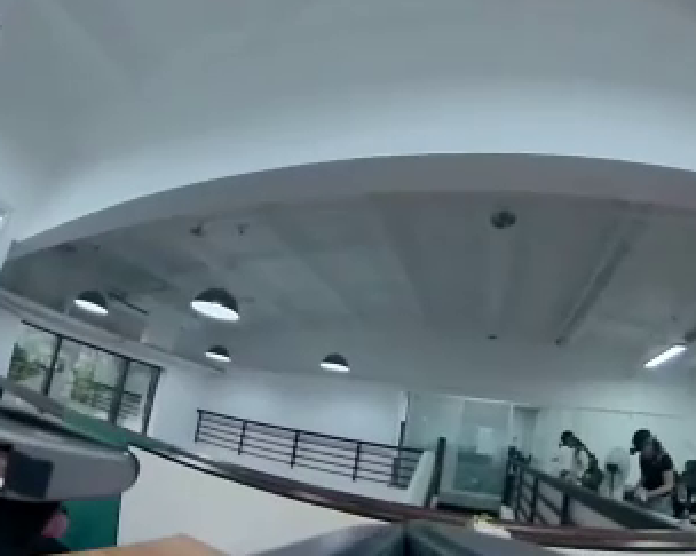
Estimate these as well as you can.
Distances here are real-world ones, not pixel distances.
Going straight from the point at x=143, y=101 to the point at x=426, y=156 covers 91.6 inches.
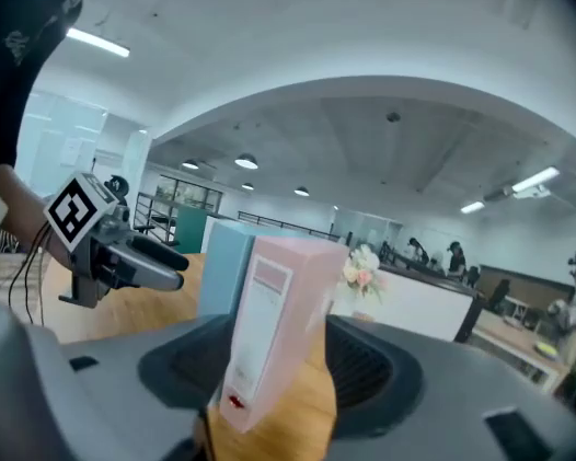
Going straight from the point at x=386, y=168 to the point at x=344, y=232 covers 110.1 inches.
